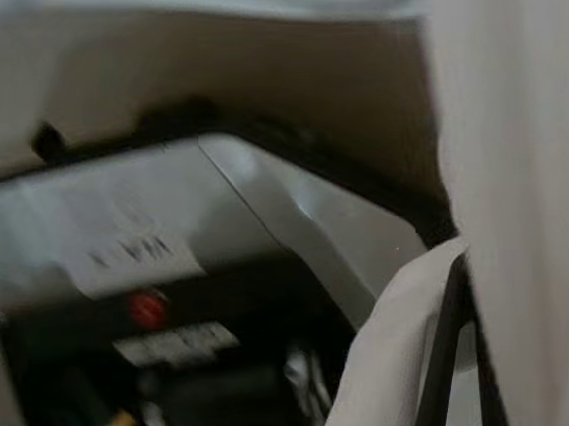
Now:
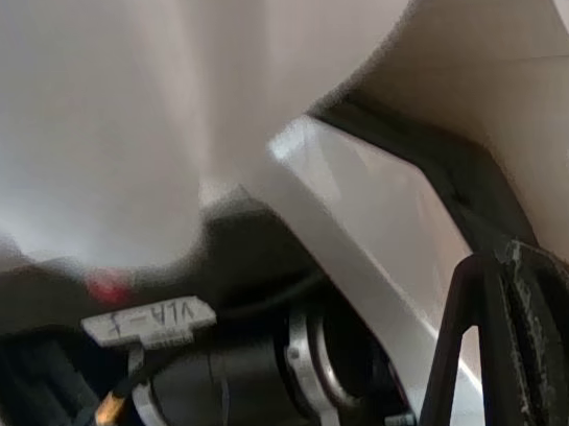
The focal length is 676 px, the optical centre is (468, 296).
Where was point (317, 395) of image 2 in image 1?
[311, 405]
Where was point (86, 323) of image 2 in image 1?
[118, 346]
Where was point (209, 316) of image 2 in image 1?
[230, 338]
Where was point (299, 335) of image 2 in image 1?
[296, 358]
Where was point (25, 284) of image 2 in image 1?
[73, 313]
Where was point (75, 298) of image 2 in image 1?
[115, 323]
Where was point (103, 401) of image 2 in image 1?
[116, 418]
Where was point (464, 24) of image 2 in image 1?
[429, 102]
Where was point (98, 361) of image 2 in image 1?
[116, 382]
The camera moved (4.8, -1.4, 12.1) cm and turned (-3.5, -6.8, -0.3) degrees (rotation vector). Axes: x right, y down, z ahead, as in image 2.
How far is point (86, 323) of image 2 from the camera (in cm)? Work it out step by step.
Match in image 1: (118, 346)
Lens distortion: small
With the camera's turn undone = (118, 346) rotated by (3.5, 6.8, 0.3) degrees = (215, 302)
Shift in x = 215 - 86 = 129 px
Pixels from centre = 215 - 468 = -253 px
Depth = (focal length × move right - pixels from centre × move ahead) / shift = (676 × 4.8 - (-253) × 12.1) / 129 = (3244.8 - (-3061.3)) / 129 = 6306.1 / 129 = 48.9 cm
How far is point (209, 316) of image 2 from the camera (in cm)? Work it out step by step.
Match in image 1: (230, 338)
Lens distortion: small
With the camera's turn undone = (230, 338) rotated by (3.5, 6.8, 0.3) degrees = (317, 295)
Shift in x = 317 - 209 = 108 px
Pixels from centre = 317 - 468 = -151 px
Depth = (focal length × move right - pixels from centre × move ahead) / shift = (676 × 4.8 - (-151) × 12.1) / 108 = (3244.8 - (-1827.1)) / 108 = 5071.9 / 108 = 47.0 cm
